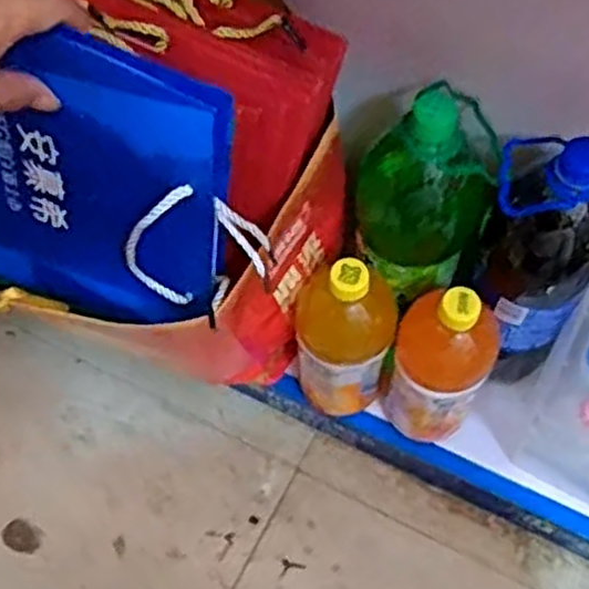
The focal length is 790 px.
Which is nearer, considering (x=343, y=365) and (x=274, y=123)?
(x=274, y=123)

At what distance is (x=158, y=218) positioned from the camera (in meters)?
0.471

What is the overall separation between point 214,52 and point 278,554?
1.687ft

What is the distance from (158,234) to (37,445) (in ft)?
1.539

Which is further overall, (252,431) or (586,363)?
(252,431)

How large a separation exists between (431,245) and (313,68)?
0.187 m

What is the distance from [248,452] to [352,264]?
1.052ft

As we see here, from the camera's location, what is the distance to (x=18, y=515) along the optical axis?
0.829m

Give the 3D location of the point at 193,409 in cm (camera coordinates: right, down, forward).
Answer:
(-10.9, 12.4, 86.1)

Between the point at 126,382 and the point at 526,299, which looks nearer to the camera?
the point at 526,299

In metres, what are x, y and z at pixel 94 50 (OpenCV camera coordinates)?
(-0.102, -0.125, 0.420)

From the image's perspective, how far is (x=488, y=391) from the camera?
77.3 centimetres

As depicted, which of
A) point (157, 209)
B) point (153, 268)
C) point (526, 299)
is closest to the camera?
point (157, 209)

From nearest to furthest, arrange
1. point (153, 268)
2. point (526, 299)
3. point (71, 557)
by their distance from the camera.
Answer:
point (153, 268)
point (526, 299)
point (71, 557)

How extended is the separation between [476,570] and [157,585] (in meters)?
0.326

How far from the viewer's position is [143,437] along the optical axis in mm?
855

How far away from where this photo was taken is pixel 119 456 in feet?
2.786

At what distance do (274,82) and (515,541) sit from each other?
54.8 centimetres

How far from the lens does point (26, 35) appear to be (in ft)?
1.390

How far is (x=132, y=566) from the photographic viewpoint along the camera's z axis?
80.1cm

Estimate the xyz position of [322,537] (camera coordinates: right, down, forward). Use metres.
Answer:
(0.029, 0.252, 0.810)

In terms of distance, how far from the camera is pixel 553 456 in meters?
0.730

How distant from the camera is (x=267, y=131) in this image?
0.495 m
